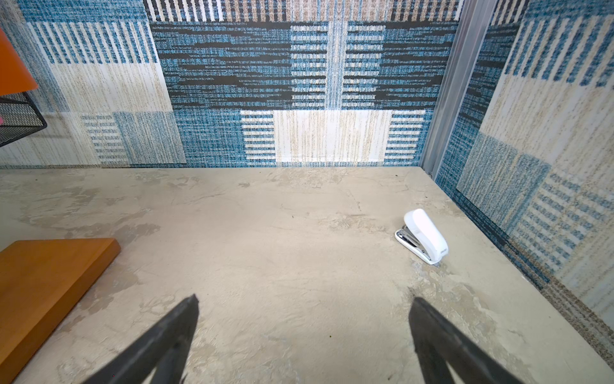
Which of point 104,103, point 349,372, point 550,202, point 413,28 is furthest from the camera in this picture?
point 104,103

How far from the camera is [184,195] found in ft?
1.26

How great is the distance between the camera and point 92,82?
16.87 inches

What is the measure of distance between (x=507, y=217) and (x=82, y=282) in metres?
0.56

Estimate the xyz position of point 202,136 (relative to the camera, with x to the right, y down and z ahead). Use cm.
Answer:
(-22.6, -11.2, 48.3)

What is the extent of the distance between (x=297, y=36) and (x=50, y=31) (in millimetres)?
445

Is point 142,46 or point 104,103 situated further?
point 104,103

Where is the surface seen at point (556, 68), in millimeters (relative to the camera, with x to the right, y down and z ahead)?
(308, -139, 263)

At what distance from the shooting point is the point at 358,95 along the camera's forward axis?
1.463 ft

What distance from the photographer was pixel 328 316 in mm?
215

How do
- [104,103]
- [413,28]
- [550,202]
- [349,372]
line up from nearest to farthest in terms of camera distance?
[349,372] < [550,202] < [413,28] < [104,103]

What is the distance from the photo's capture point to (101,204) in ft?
1.20

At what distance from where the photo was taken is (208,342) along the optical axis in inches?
7.70

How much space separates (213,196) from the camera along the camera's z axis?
384mm

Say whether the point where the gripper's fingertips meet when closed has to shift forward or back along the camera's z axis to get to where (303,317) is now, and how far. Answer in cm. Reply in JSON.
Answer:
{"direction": "forward", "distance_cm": 12.0}

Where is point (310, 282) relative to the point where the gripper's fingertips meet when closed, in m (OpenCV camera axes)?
(0.009, 0.048, 0.151)

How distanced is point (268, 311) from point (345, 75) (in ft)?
1.33

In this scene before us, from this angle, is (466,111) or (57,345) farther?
(466,111)

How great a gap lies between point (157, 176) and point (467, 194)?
1.998 feet

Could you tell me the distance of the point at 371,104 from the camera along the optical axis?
454mm

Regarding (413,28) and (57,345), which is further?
(413,28)

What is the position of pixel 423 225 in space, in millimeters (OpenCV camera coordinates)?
(146, 41, 263)

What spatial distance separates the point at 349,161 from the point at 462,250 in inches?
11.29

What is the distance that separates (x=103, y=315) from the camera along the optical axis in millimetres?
215

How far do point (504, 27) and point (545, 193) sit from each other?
0.24 meters

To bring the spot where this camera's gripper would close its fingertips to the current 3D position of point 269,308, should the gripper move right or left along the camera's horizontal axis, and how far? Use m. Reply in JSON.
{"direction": "left", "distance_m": 0.034}

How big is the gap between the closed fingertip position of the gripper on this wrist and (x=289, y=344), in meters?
0.13
